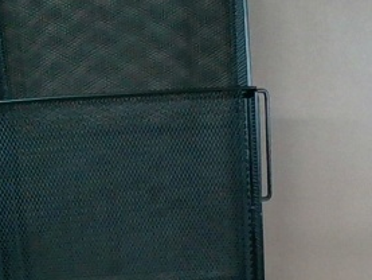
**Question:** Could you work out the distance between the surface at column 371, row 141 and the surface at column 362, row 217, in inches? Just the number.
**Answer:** 3.3

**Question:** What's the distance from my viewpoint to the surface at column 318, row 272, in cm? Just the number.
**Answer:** 56.9

